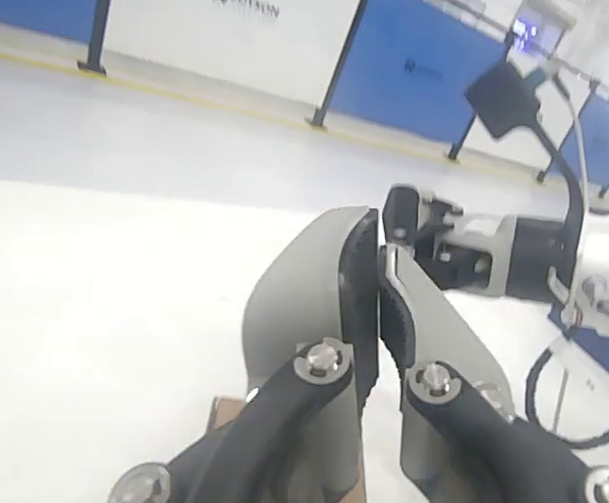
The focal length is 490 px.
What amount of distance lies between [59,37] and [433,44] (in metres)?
2.402

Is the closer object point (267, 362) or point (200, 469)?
point (200, 469)

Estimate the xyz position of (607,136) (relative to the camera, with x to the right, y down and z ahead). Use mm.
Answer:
(3075, -1181, 4513)

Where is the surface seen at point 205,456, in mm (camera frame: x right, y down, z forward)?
(-16, 32, 79)

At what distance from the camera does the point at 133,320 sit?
0.408 meters

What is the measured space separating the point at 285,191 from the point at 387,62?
162.9 cm

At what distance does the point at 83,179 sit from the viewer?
1877 millimetres

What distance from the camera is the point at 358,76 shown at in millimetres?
3427

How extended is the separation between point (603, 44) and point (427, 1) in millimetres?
4021

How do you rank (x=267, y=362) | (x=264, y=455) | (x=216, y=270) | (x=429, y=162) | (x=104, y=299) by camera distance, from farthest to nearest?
(x=429, y=162) → (x=216, y=270) → (x=104, y=299) → (x=267, y=362) → (x=264, y=455)

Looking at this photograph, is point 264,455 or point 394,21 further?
point 394,21

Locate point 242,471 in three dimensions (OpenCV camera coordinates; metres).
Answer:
(-0.009, 0.033, 0.074)

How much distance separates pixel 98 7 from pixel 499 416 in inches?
121.66

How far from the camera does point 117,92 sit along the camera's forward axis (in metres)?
2.742

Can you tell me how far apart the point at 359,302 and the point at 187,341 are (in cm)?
31.8

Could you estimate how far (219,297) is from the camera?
47.2 centimetres

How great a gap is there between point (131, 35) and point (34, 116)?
922 mm

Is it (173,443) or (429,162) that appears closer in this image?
(173,443)

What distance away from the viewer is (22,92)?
2.332 metres

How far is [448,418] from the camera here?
0.259ft

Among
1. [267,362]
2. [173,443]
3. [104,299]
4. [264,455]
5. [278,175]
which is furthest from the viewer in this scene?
[278,175]

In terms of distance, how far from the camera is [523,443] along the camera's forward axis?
2.87 inches

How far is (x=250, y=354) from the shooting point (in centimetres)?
10.6
